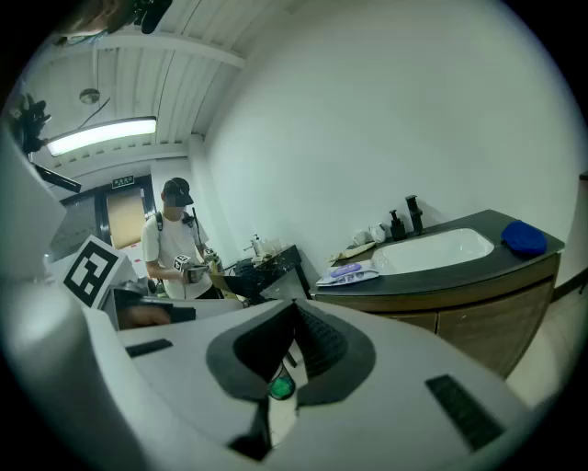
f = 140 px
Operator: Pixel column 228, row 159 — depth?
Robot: 1416 millimetres
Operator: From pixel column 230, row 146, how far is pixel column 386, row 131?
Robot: 1511 millimetres
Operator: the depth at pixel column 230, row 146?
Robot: 1338 millimetres
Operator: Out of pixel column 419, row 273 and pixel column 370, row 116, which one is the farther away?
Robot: pixel column 370, row 116
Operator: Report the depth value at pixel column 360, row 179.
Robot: 675 millimetres
